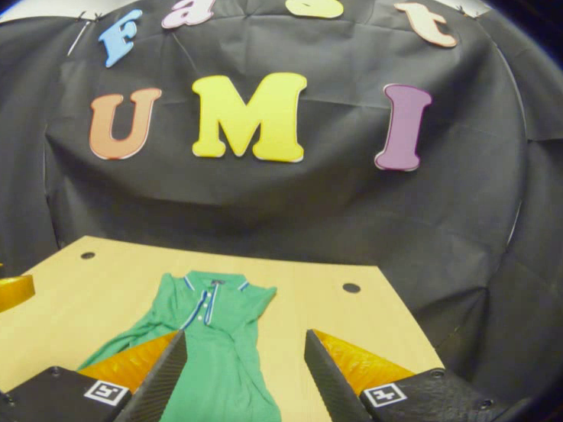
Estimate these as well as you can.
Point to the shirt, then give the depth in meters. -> (215, 391), 0.27 m
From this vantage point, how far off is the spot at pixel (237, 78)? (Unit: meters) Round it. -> approximately 0.66 m
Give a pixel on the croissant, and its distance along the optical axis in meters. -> croissant not found
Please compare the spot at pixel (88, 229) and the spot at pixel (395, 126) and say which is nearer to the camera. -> the spot at pixel (395, 126)
